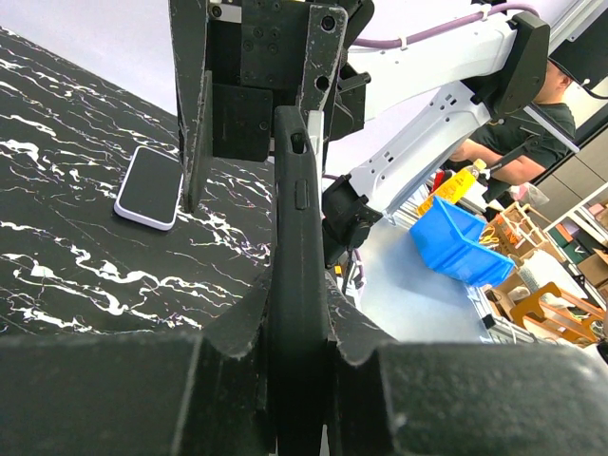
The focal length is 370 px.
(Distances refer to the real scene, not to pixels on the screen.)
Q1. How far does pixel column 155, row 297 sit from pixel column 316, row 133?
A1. It comes to 296 millimetres.

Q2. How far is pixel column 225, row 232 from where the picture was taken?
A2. The depth is 555 millimetres.

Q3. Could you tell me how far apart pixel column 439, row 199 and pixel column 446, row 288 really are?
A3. They're about 208 millimetres apart.

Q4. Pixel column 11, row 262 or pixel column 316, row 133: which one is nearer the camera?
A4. The closer one is pixel column 316, row 133.

